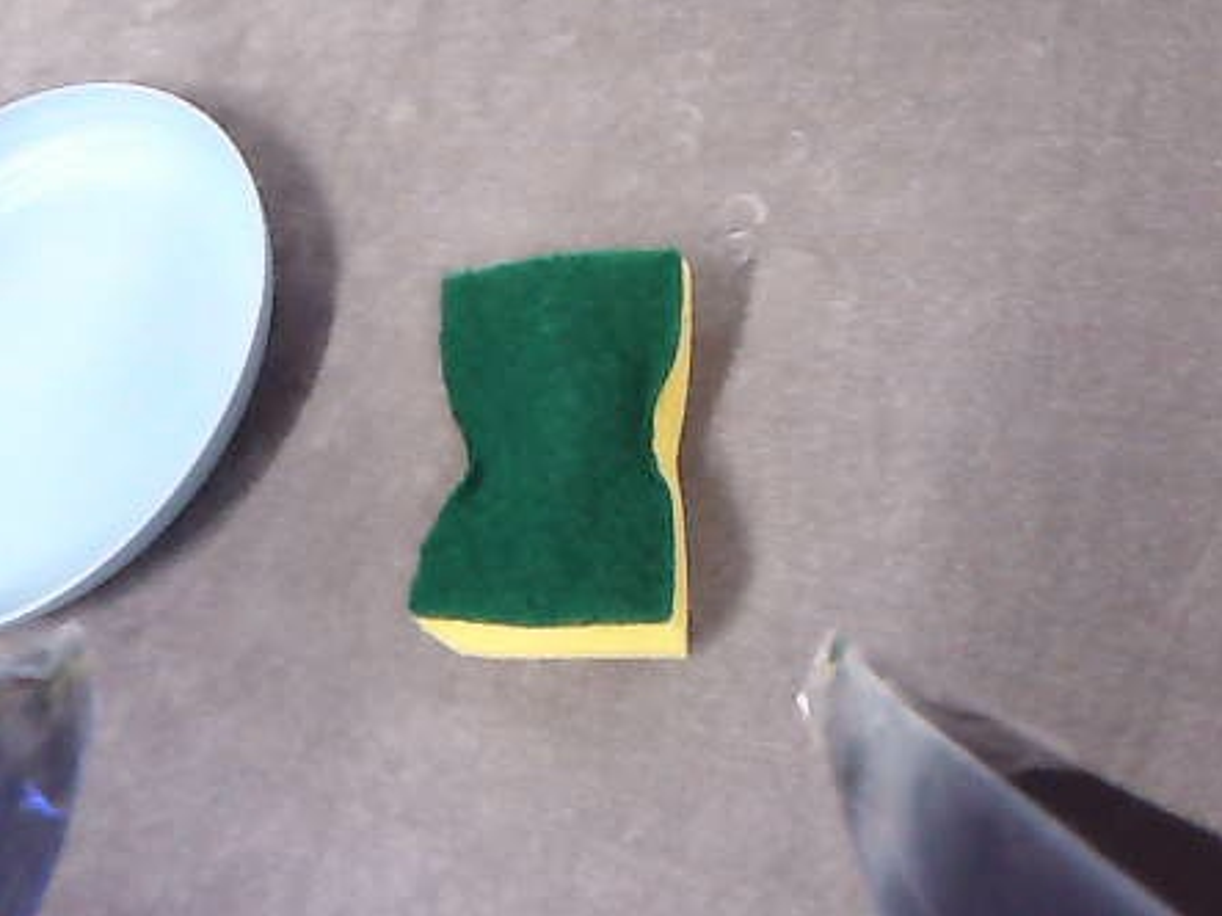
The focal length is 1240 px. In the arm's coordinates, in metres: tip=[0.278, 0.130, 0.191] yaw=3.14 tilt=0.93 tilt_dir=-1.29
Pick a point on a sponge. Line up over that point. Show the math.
Sponge: at (553, 555)
Going straight down, the gripper lands at: (734, 911)
Error right in the picture ≈ -0.029 m
Error up in the picture ≈ 0.074 m
Picture right, in the arm's axes = (cos(yaw), sin(yaw)) = (cos(3.14), sin(3.14)) = (-1.000, 0.002)
Picture up, in the arm's axes = (-sin(yaw), cos(yaw)) = (-0.002, -1.000)
Move = error right · picture right + error up · picture up = -0.029 · (-1.000, 0.002) + 0.074 · (-0.002, -1.000) = (0.029, -0.074) m
Goal = tip + move = (0.278, 0.130) + (0.029, -0.074) = (0.307, 0.056) m
Length of the move = √(0.029² + (-0.074)²) = 0.079 m
Lined up to begin with (within 0.02 m)? 0.079 ≥ 0.02, so no
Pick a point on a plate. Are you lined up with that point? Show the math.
Plate: at (17, 362)
Going straight down, the gripper lands at: (734, 911)
Error right in the picture ≈ -0.227 m
Error up in the picture ≈ 0.187 m
Picture right, in the arm's axes = (cos(yaw), sin(yaw)) = (cos(3.14), sin(3.14)) = (-1.000, 0.002)
Picture up, in the arm's axes = (-sin(yaw), cos(yaw)) = (-0.002, -1.000)
Move = error right · picture right + error up · picture up = -0.227 · (-1.000, 0.002) + 0.187 · (-0.002, -1.000) = (0.227, -0.187) m
Goal = tip + move = (0.278, 0.130) + (0.227, -0.187) = (0.505, -0.057) m
Length of the move = √(0.227² + (-0.187)²) = 0.294 m
Lined up (within 0.02 m)? 0.294 ≥ 0.02, so no
